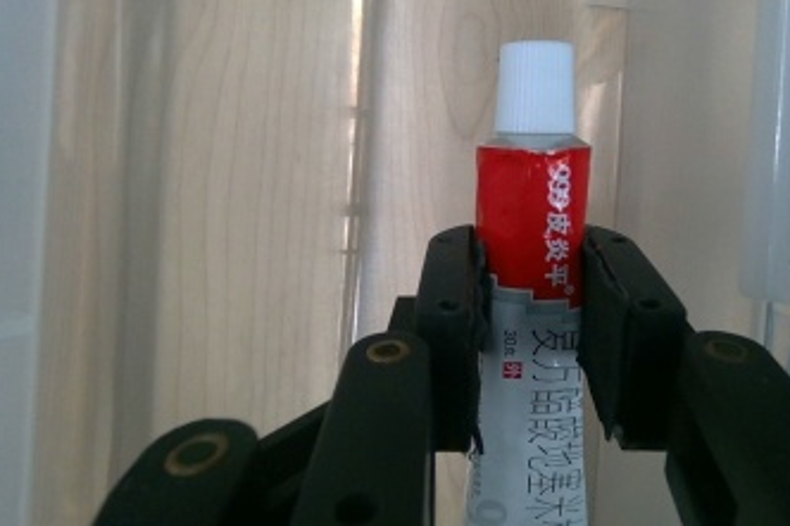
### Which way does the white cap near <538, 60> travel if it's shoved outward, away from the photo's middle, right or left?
right

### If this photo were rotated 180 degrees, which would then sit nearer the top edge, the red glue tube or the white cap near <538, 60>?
the red glue tube

